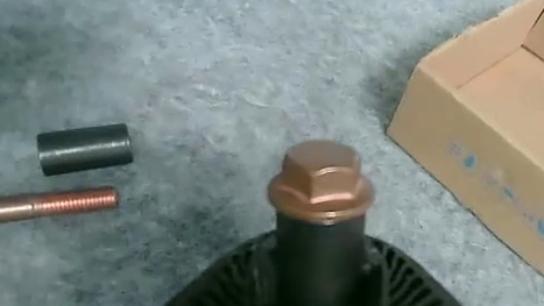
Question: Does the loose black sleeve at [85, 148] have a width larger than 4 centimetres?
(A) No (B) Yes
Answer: A

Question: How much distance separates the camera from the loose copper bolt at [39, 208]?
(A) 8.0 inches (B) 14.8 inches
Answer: A

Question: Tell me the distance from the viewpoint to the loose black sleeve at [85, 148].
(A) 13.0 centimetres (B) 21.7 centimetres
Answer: B

